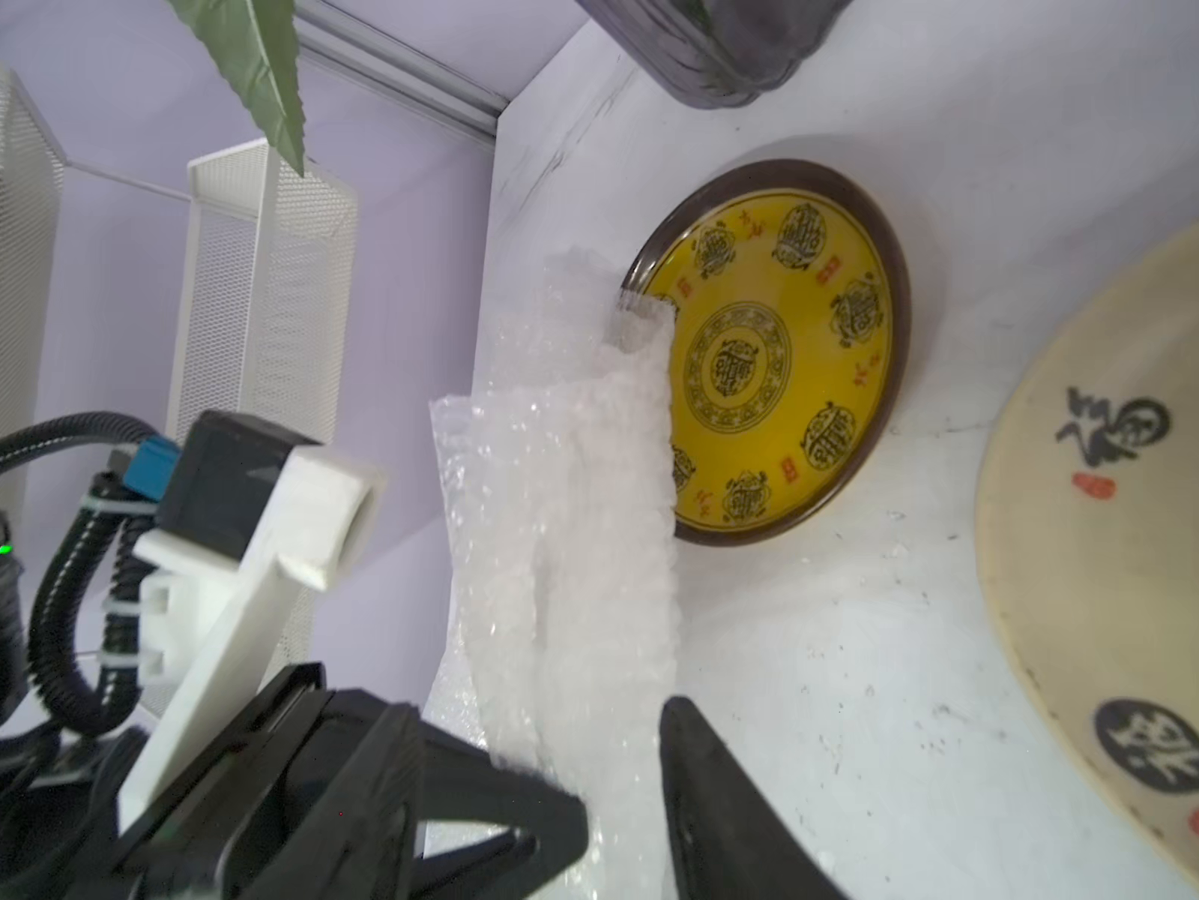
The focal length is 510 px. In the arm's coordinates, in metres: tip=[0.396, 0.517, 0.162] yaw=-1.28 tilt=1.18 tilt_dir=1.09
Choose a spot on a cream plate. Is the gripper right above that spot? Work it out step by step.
Cream plate: pixel (1120, 489)
Spot straight below the gripper: (915, 670)
Error right in the image ≈ 0.054 m
Error up in the image ≈ 0.049 m
Image right, in the arm's axes = (cos(yaw), sin(yaw)) = (cos(-1.28), sin(-1.28)) = (0.287, -0.958)
Image up, in the arm's axes = (-sin(yaw), cos(yaw)) = (0.958, 0.287)
Move = error right × image right + error up × image up = 0.054 × (0.287, -0.958) + 0.049 × (0.958, 0.287) = (0.062, -0.038) m
Target = tip + move = (0.396, 0.517) + (0.062, -0.038) = (0.458, 0.479) m
Distance to move = √(0.062² + (-0.038)²) = 0.073 m
Lined up (within 0.02 m)? 0.073 ≥ 0.02, so no
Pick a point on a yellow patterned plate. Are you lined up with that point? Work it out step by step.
Yellow patterned plate: pixel (770, 260)
Spot straight below the gripper: (915, 670)
Error right in the image ≈ -0.036 m
Error up in the image ≈ 0.160 m
Image right, in the arm's axes = (cos(yaw), sin(yaw)) = (cos(-1.28), sin(-1.28)) = (0.287, -0.958)
Image up, in the arm's axes = (-sin(yaw), cos(yaw)) = (0.958, 0.287)
Move = error right × image right + error up × image up = -0.036 × (0.287, -0.958) + 0.160 × (0.958, 0.287) = (0.143, 0.080) m
Target = tip + move = (0.396, 0.517) + (0.143, 0.080) = (0.539, 0.597) m
Distance to move = √(0.143² + 0.080²) = 0.164 m
Lined up (within 0.02 m)? 0.164 ≥ 0.02, so no
